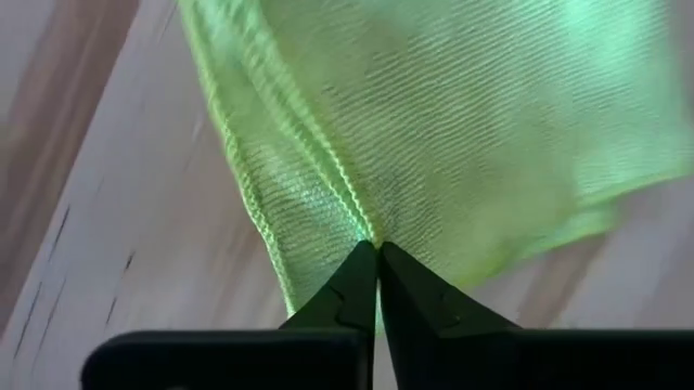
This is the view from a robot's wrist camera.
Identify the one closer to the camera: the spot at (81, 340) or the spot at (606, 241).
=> spot at (81, 340)
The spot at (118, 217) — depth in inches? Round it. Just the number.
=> 4
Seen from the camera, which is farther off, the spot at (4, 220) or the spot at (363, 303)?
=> spot at (4, 220)
